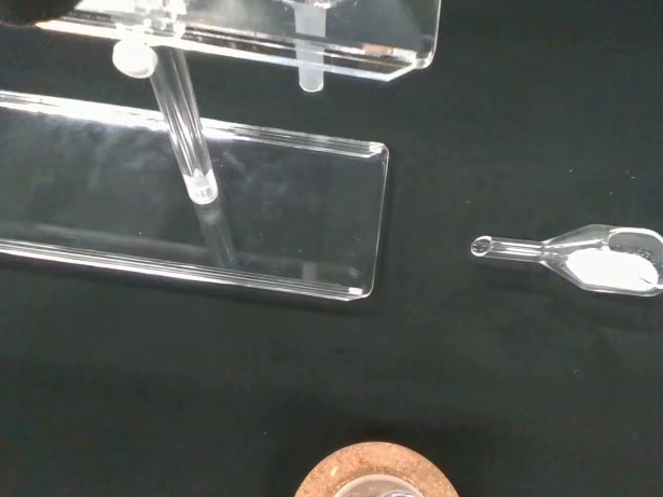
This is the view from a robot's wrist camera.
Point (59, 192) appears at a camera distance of 14.3 inches.
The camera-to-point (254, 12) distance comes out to 7.7 inches.
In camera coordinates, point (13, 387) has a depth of 12.7 inches.
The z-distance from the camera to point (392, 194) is 14.7 inches.
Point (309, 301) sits 13.6 inches from the camera.
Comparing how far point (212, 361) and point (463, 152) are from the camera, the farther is point (463, 152).
